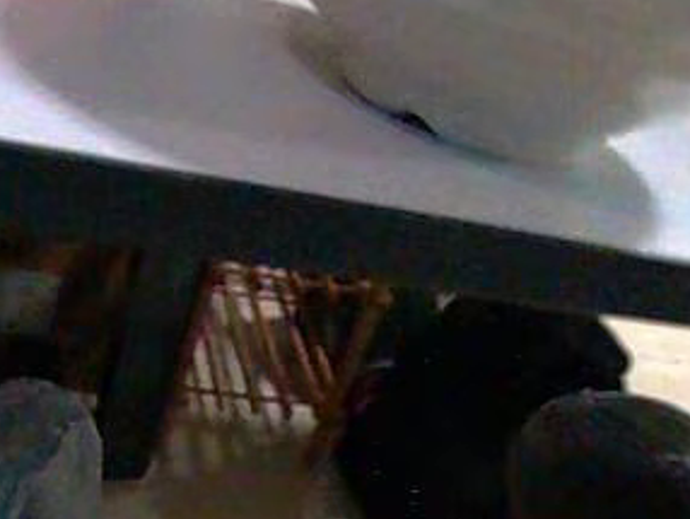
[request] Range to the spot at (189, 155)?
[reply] It's about 184 mm away.
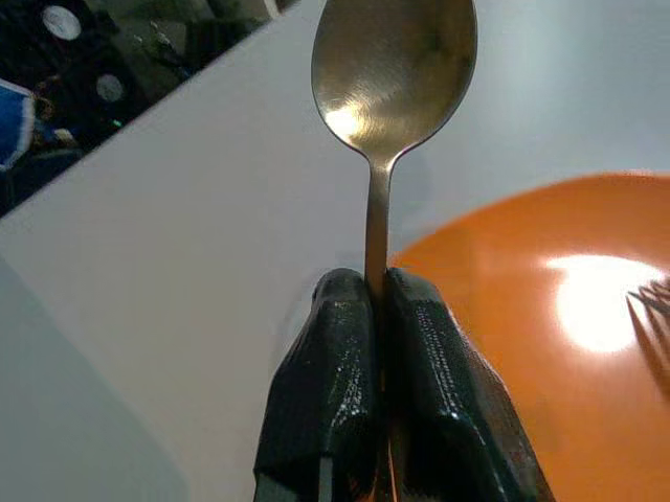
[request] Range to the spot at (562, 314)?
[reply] It's about 179 mm away.
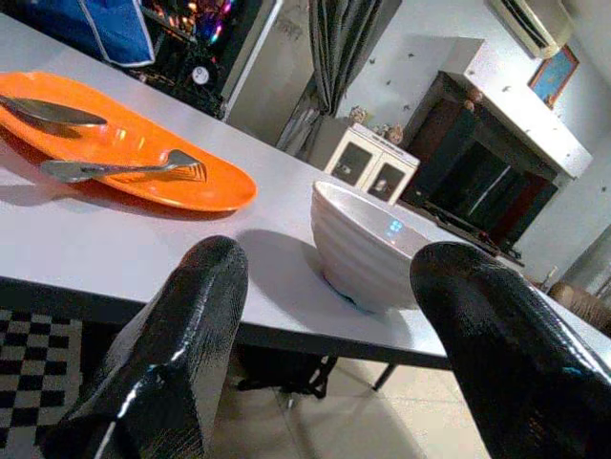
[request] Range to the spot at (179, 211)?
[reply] It's about 296 mm away.
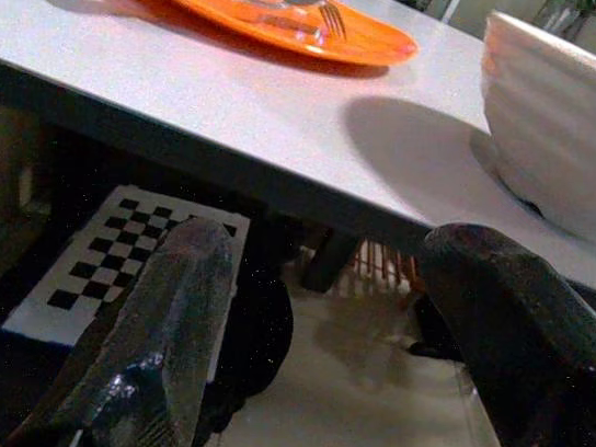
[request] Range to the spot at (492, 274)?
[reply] It's about 75 mm away.
